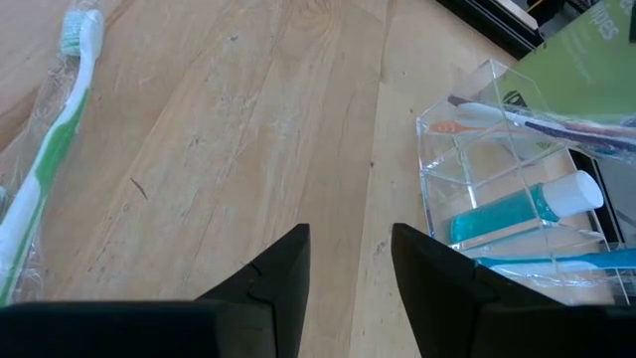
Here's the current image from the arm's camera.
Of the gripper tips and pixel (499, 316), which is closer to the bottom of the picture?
pixel (499, 316)
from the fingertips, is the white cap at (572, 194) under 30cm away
yes
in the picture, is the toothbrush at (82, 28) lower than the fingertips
no
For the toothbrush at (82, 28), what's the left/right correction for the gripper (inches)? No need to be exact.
5 to the left
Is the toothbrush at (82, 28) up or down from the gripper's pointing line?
up
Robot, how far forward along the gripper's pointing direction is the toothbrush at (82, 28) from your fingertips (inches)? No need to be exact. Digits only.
3
